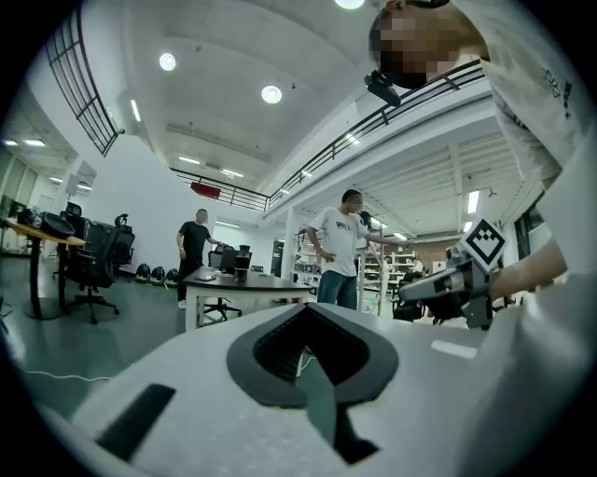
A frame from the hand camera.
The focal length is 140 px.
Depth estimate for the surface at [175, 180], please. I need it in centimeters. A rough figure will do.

~255 cm

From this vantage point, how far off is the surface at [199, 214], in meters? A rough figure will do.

~1.90 m

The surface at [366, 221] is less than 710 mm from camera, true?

nope

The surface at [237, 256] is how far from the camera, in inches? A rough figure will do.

~34 in

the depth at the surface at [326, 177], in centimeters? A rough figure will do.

~246 cm

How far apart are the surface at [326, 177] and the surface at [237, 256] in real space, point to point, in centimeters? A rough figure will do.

~220 cm

